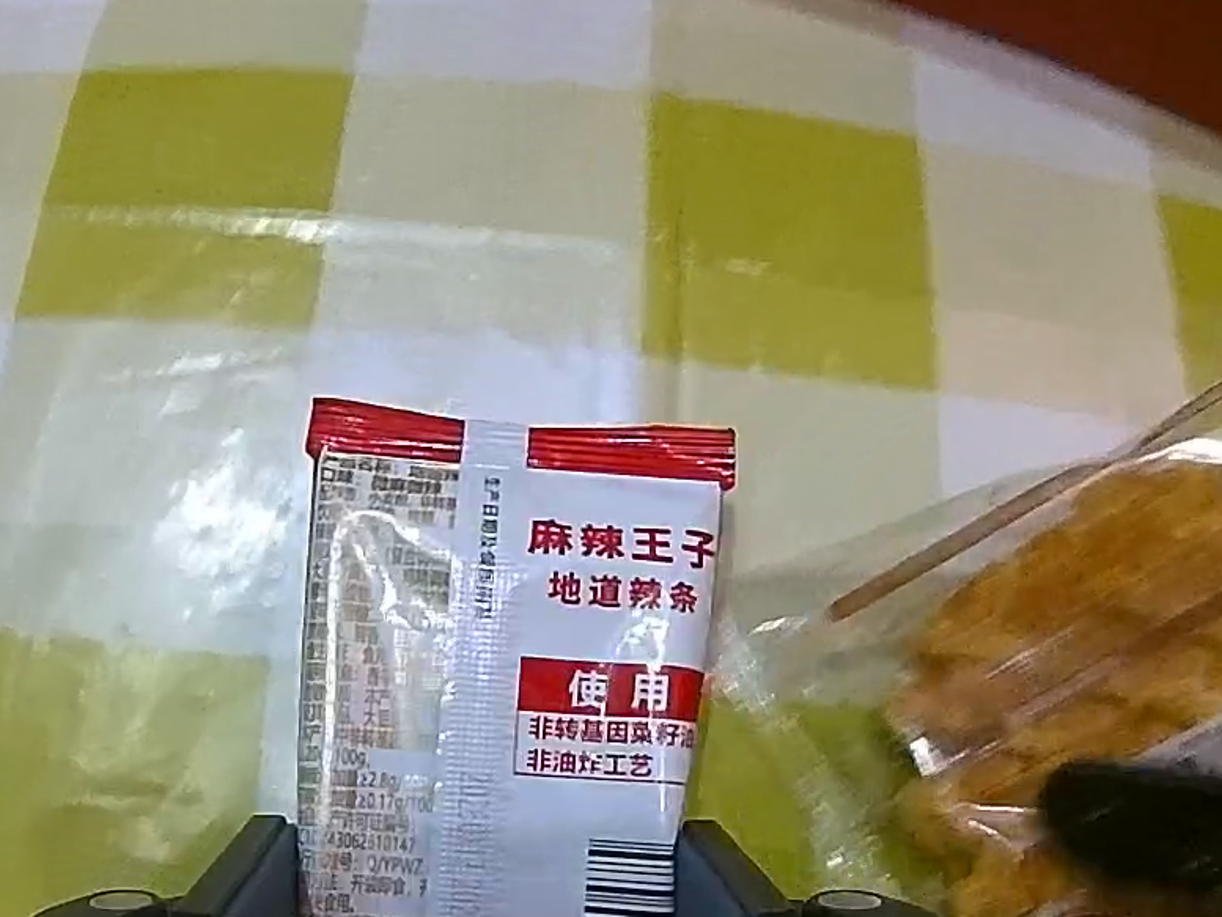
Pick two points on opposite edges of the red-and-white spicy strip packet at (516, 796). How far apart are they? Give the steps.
Real size ≈ 5.1 cm
Opposite edges: (298, 783), (684, 806)
Apparent size = √((684 − 298)² + (806 − 783)²) = 387 px
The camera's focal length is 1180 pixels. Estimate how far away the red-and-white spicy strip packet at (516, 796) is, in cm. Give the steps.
Depth = focal length × real size / apparent size = 1180 × 5.1 / 387 = 15.6 cm
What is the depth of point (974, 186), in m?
0.20
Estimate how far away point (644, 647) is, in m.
0.15
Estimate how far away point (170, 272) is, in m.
0.20
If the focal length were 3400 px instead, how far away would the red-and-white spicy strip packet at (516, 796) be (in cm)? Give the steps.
Depth = focal length × real size / apparent size = 3400 × 5.1 / 387 = 44.8 cm
